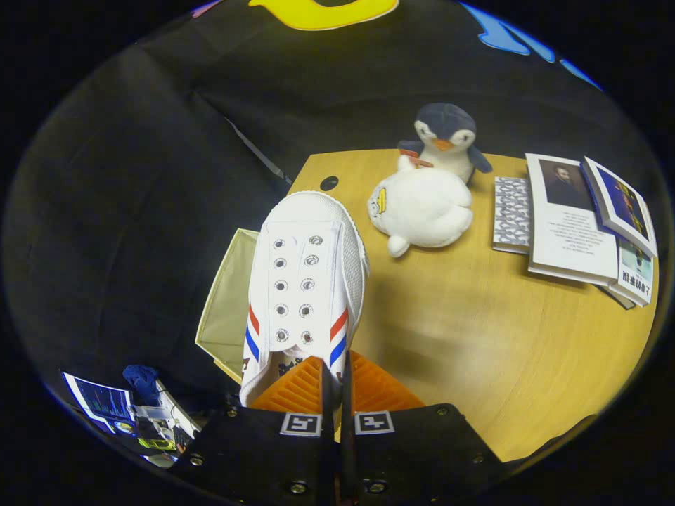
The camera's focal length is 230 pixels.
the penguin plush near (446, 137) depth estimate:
0.296 m.
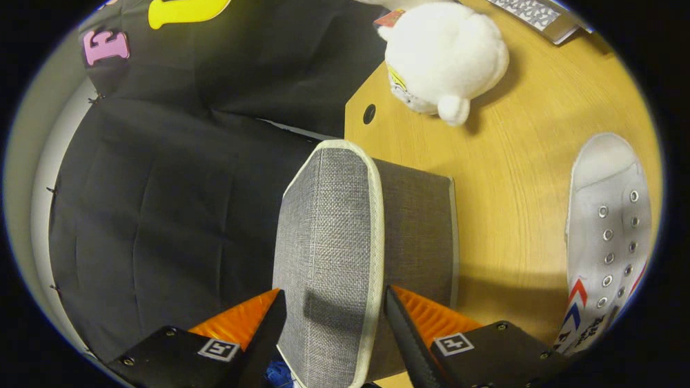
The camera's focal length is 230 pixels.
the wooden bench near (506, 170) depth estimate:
0.200 m.
